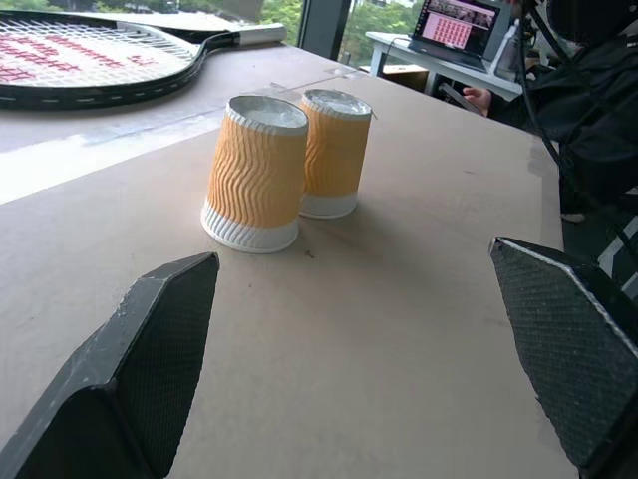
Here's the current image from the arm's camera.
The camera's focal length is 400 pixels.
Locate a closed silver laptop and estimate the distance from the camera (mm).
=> no closed silver laptop visible
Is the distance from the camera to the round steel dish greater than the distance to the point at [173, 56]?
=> can't see any round steel dish
